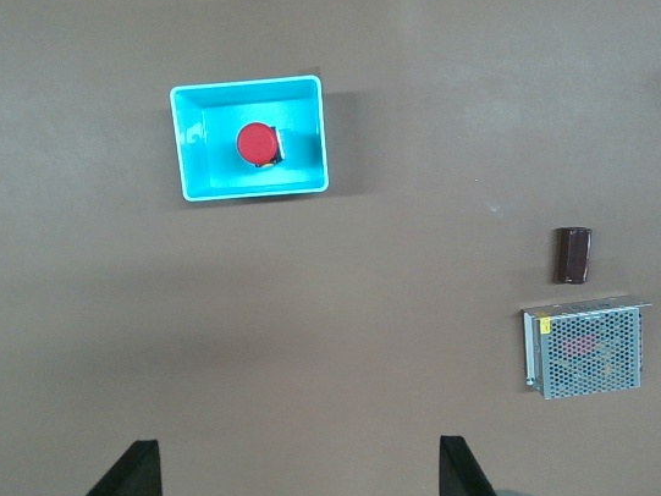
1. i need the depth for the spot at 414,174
532 mm, roughly.
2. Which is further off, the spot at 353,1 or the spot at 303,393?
The spot at 303,393 is the more distant one.
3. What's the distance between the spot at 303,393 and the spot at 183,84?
I get 383 mm.
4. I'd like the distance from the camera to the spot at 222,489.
Approximately 604 mm.
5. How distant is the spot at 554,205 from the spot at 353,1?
Straight line: 311 mm.
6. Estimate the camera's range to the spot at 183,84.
Its depth is about 519 mm.
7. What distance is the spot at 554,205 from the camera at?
Its depth is about 534 mm.
